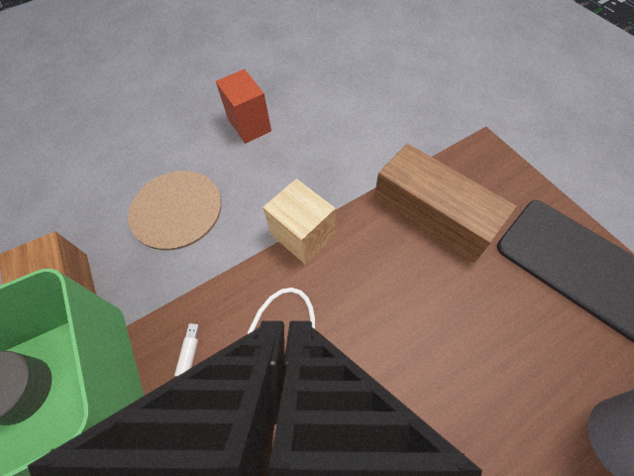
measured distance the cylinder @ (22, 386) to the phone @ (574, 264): 0.464 metres.
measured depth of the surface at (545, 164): 0.402 metres.
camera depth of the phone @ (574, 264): 0.338 metres.
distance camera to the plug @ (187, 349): 0.311 metres.
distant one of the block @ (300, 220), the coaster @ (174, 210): The coaster.
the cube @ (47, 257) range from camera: 0.317 metres.
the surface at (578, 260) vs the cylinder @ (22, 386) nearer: The cylinder @ (22, 386).
